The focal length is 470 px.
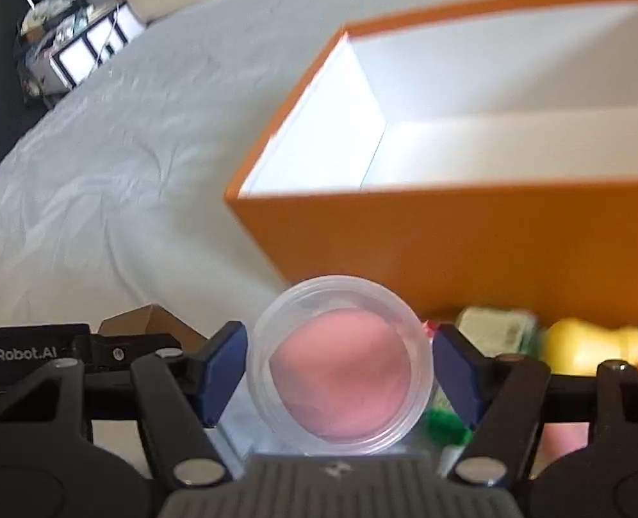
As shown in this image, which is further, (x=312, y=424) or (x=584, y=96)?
(x=584, y=96)

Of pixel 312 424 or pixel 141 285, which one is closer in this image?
pixel 312 424

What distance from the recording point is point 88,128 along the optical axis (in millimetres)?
914

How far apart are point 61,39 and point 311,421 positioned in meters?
1.808

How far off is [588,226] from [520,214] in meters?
0.028

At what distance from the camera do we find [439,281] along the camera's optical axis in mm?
235

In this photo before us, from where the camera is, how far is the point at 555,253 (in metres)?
0.185

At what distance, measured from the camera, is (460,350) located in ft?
0.352

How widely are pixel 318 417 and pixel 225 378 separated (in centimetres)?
3.4

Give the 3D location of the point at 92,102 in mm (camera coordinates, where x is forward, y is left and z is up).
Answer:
(1049, 559, 371)

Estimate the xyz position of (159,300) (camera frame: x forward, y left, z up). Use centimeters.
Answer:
(42.4, 14.4, -3.9)

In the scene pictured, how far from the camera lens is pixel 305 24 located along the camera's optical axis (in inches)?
28.90

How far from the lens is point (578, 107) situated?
0.335 meters

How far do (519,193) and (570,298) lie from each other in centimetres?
7.3

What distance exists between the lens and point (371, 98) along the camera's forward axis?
40.3 centimetres

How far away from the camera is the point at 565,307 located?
214mm

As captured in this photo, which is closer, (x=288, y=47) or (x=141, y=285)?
(x=141, y=285)
